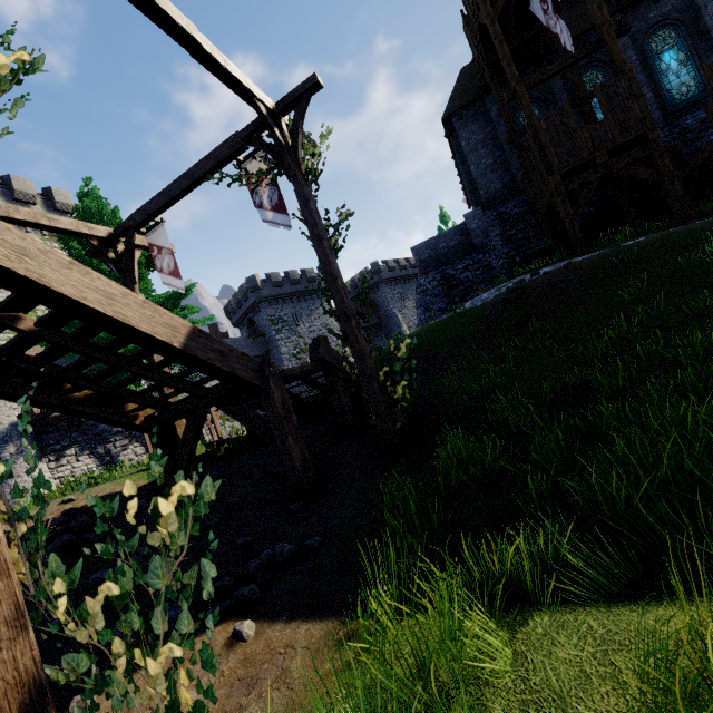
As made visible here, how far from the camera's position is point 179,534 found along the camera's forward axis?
2.01 m

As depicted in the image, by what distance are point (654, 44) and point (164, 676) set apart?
27.0 m

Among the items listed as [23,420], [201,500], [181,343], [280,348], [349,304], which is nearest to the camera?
[201,500]

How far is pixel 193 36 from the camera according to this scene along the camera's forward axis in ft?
17.9

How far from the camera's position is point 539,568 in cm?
256

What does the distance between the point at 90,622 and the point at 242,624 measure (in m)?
1.58

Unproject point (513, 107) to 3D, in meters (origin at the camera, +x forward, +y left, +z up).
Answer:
(19.28, -8.47, 13.47)

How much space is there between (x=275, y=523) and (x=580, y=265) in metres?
10.4

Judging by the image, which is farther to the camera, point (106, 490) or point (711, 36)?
point (711, 36)

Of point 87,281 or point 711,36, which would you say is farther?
point 711,36

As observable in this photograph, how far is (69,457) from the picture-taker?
23.8m

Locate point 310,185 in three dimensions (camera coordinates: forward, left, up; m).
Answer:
(7.80, 1.01, 3.74)

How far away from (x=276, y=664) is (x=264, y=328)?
42742 millimetres

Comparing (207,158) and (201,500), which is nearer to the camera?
(201,500)

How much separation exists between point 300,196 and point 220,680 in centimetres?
753

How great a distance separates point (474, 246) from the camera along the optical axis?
65.2 ft

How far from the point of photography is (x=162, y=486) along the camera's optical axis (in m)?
8.06

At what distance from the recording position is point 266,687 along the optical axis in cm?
252

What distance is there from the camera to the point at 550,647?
2.07 m

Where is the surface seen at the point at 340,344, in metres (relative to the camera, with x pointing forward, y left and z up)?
(47.59, 2.16, 1.56)

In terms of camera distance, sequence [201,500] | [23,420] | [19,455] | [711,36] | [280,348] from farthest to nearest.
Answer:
1. [280,348]
2. [19,455]
3. [711,36]
4. [23,420]
5. [201,500]

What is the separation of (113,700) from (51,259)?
4.10 m

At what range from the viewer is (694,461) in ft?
9.36
